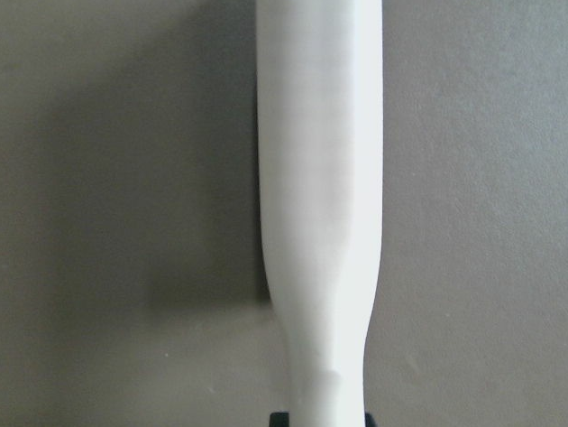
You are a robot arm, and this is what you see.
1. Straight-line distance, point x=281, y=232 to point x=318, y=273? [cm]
1.7 centimeters
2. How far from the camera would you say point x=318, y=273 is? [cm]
12.1 centimeters
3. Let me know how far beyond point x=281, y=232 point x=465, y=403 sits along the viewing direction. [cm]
6.4 centimeters
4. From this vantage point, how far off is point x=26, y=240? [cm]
19.4 centimeters
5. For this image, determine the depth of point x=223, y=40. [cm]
19.2 centimeters
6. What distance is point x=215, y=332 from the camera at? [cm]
19.3 centimeters
